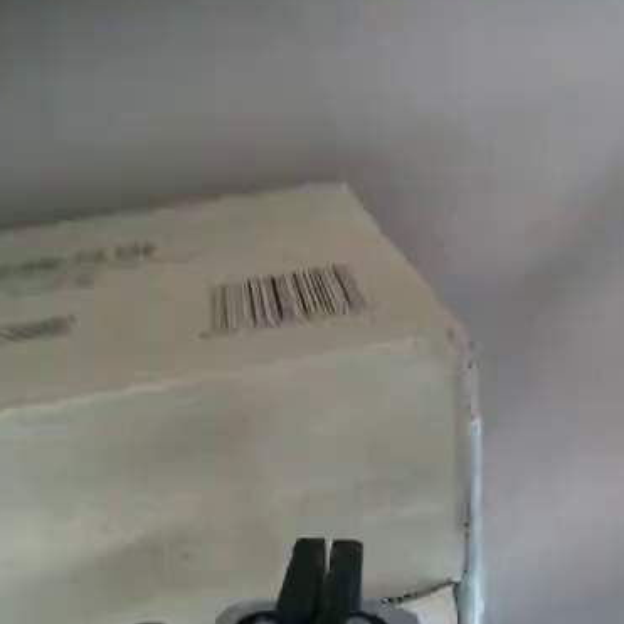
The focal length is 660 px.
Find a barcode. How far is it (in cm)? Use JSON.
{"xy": [313, 295], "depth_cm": 23.9}
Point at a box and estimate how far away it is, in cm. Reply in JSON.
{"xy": [91, 421], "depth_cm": 19.0}
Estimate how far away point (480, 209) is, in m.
0.402
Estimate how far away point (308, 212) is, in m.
0.329
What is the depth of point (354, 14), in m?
0.335
